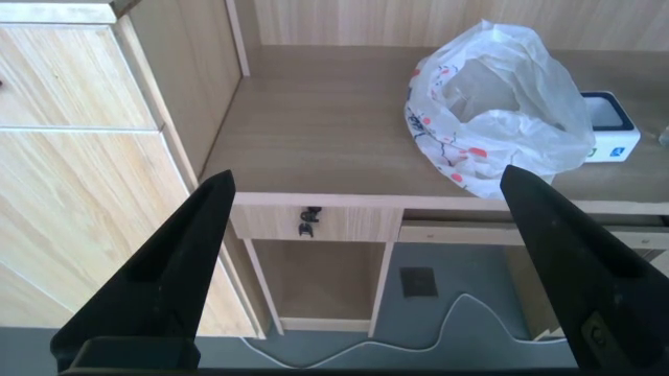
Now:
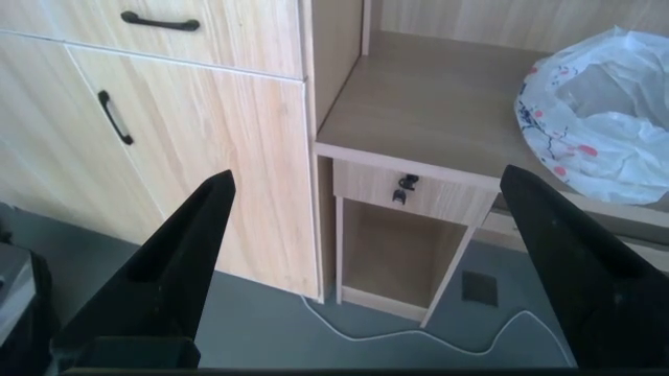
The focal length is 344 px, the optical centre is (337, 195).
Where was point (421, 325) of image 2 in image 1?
[369, 335]
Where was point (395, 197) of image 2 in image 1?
[302, 231]
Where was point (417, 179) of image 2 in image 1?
[320, 209]
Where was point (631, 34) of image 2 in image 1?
[497, 27]
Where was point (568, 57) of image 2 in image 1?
[446, 56]
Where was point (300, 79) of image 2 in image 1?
[155, 129]
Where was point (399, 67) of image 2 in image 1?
[285, 84]
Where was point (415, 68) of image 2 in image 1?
[302, 83]
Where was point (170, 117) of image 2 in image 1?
[11, 191]
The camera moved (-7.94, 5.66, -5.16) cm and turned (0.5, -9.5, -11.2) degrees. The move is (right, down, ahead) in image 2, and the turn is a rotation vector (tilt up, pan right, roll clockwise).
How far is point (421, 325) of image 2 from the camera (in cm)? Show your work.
Same point in image 1: (369, 335)
Lens distortion: small
With the camera's turn undone = (369, 335) rotated by (-0.5, 9.5, 11.2) degrees = (399, 351)
Disparity in y = 351 − 325 = 26 px
Pixels from centre = 351 − 195 = 156 px
Depth = (focal length × move down − pixels from centre × move ahead) ÷ disparity = (344 × 5.66 − 156 × (-5.16)) ÷ 26 = (1947.04 − (-804.96)) ÷ 26 = 2752 ÷ 26 = 105.8 cm
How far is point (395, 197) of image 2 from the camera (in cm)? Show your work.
Same point in image 1: (302, 231)
Lens distortion: small
With the camera's turn undone = (302, 231) rotated by (-0.5, 9.5, 11.2) degrees = (352, 232)
Disparity in x = 352 − 395 = -43 px
Pixels from centre = 352 − 337 = 15 px
Depth = (focal length × move right − pixels from centre × move ahead) ÷ disparity = (344 × (-7.94) − 15 × (-5.16)) ÷ (-43) = (-2731.36 − (-77.4)) ÷ (-43) = -2653.96 ÷ (-43) = 61.7 cm
